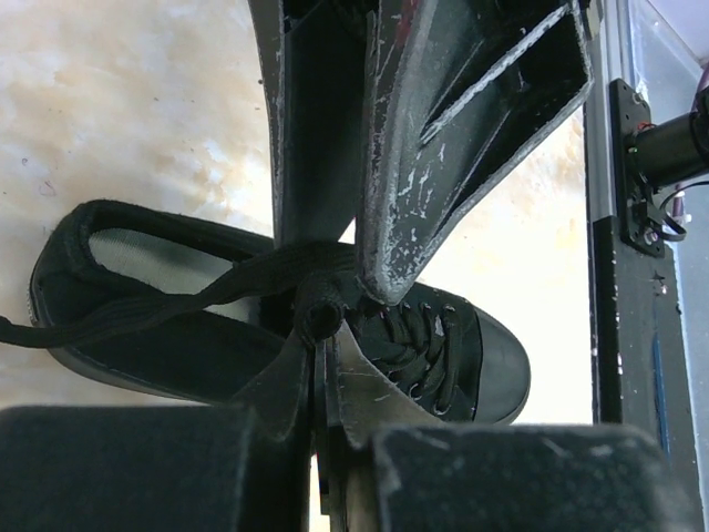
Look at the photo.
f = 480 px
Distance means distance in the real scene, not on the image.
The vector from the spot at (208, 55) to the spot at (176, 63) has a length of 0.8 in.
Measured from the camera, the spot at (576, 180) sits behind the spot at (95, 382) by 11.0 in.
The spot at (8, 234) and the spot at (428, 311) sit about 7.2 in from each other.
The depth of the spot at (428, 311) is 9.4 in.
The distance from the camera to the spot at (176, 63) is 9.2 in.
